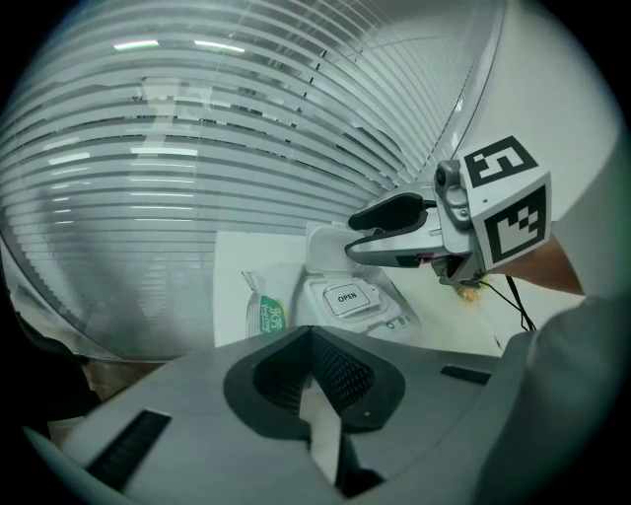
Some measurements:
Guess how far the white sticker at pixel [345, 297] is from the lens. Use mm. Tell me briefly. 147 millimeters or so.
What is the depth value of the point at [425, 141] in mm? Answer in a sentence. The point at [425, 141] sits about 279 millimeters away.
From the white sticker at pixel [345, 297], how far is the point at [425, 141] in mm? Answer in a sentence. It's about 441 millimeters.
how far past the point at [357, 128] is the point at [334, 194], depth-wise
Use mm. Tell me briefly. Something like 77 millimeters.
Is the point at [342, 286] nearer the camera than the point at [443, 340] is? (Y/N) Y.
depth from camera for the point at [331, 137]
Use mm. Tell me briefly. 202 millimeters, roughly.
Please tell me the depth of the point at [240, 178] as seen from the camera. Use mm. Tell me briefly. About 191 millimeters.
Length of the straight line joining the point at [342, 286] and the point at [357, 128] in mm? Tell me briefly. Around 256 millimeters.
